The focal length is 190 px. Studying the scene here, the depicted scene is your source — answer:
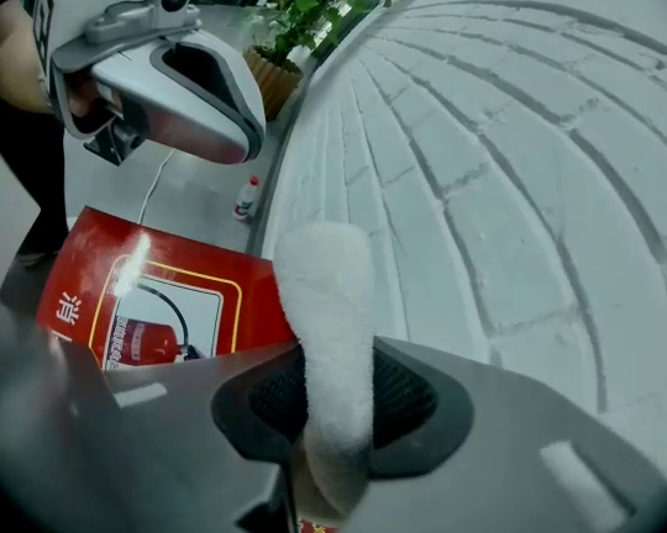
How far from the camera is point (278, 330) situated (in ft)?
0.386

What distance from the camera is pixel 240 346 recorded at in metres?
0.102

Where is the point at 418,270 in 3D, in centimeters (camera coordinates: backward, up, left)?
(-15.5, -0.5, -7.4)

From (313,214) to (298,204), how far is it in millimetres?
123

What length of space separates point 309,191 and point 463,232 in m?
0.378

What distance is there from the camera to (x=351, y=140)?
323 mm

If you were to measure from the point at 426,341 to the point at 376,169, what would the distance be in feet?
0.728

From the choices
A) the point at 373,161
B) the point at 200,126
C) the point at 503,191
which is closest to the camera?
the point at 200,126

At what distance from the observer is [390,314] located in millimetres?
169

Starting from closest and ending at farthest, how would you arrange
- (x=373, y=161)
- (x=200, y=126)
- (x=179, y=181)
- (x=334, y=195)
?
(x=200, y=126) < (x=373, y=161) < (x=334, y=195) < (x=179, y=181)

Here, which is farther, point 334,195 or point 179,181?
point 179,181

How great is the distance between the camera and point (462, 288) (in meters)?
0.120

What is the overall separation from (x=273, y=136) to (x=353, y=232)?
1251 mm

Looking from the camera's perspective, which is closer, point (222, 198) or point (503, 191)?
point (503, 191)

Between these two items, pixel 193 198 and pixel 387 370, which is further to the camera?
pixel 193 198

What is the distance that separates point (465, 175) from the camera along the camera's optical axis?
5.09 inches

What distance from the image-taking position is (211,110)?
0.207 ft

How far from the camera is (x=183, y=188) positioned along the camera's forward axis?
0.598 meters

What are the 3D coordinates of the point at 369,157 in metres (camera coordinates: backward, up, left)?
(-0.255, 0.169, -0.055)

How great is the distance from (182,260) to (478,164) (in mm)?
235

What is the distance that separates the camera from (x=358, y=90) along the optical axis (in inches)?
14.69

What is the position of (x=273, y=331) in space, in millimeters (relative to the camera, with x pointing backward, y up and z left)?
(-116, -42, 38)

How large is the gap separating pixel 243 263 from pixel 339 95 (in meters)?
0.706
